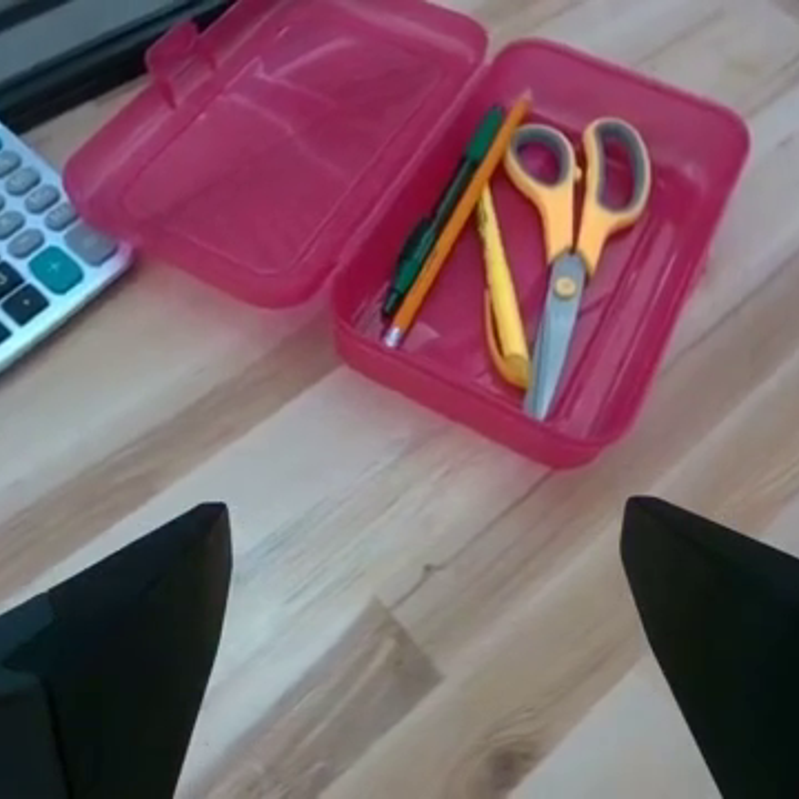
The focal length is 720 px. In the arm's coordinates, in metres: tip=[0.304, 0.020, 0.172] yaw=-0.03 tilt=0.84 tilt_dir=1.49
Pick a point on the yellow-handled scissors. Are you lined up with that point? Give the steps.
Yellow-handled scissors: pixel (575, 254)
Going straight down, the gripper lands at: (357, 686)
Offset right in the picture ≈ 0.107 m
Offset up in the picture ≈ 0.198 m
Picture right, in the arm's axes = (cos(yaw), sin(yaw)) = (cos(-0.03), sin(-0.03)) = (1.000, -0.030)
Picture up, in the arm's axes = (-sin(yaw), cos(yaw)) = (0.030, 1.000)
Move = offset right × picture right + offset up × picture up = 0.107 × (1.000, -0.030) + 0.198 × (0.030, 1.000) = (0.113, 0.195) m
New position = tip + move = (0.304, 0.020) + (0.113, 0.195) = (0.417, 0.215) m
Distance to move = √(0.113² + 0.195²) = 0.225 m
Lined up (within 0.02 m)? 0.225 ≥ 0.02, so no
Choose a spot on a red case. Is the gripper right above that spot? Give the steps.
Red case: pixel (269, 167)
Going straight down, the gripper lands at: (357, 686)
Offset right in the picture ≈ -0.047 m
Offset up in the picture ≈ 0.251 m
Picture right, in the arm's axes = (cos(yaw), sin(yaw)) = (cos(-0.03), sin(-0.03)) = (1.000, -0.030)
Picture up, in the arm's axes = (-sin(yaw), cos(yaw)) = (0.030, 1.000)
Move = offset right × picture right + offset up × picture up = -0.047 × (1.000, -0.030) + 0.251 × (0.030, 1.000) = (-0.039, 0.252) m
New position = tip + move = (0.304, 0.020) + (-0.039, 0.252) = (0.265, 0.272) m
Distance to move = √((-0.039)² + 0.252²) = 0.255 m
Lined up (within 0.02 m)? 0.255 ≥ 0.02, so no
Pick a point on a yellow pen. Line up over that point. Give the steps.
Yellow pen: pixel (511, 358)
Going straight down, the gripper lands at: (357, 686)
Offset right in the picture ≈ 0.068 m
Offset up in the picture ≈ 0.135 m
Picture right, in the arm's axes = (cos(yaw), sin(yaw)) = (cos(-0.03), sin(-0.03)) = (1.000, -0.030)
Picture up, in the arm's axes = (-sin(yaw), cos(yaw)) = (0.030, 1.000)
Move = offset right × picture right + offset up × picture up = 0.068 × (1.000, -0.030) + 0.135 × (0.030, 1.000) = (0.072, 0.133) m
New position = tip + move = (0.304, 0.020) + (0.072, 0.133) = (0.376, 0.153) m
Distance to move = √(0.072² + 0.133²) = 0.151 m
Lined up before moving (within 0.02 m)? 0.151 ≥ 0.02, so no
